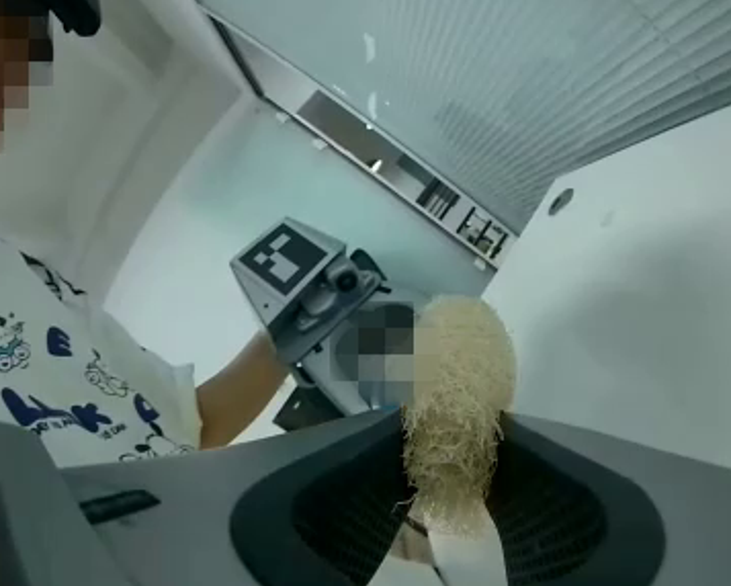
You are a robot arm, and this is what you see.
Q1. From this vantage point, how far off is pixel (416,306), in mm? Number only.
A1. 255

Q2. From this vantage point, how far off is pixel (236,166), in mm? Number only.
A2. 1906

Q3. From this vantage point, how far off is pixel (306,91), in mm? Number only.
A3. 1852

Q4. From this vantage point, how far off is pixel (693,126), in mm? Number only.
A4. 197

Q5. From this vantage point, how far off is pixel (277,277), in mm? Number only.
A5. 241

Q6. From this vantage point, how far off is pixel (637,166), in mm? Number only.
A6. 278

